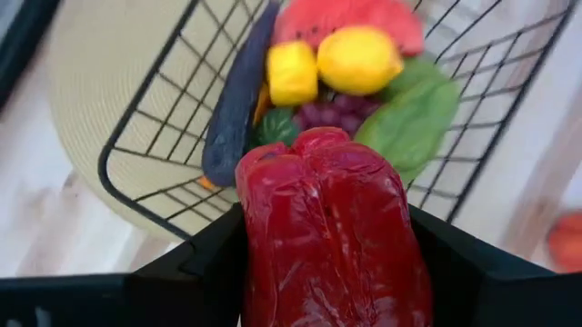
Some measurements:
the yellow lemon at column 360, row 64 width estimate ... 65 mm
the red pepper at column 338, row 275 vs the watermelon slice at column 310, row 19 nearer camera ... the red pepper
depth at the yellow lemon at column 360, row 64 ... 233 mm
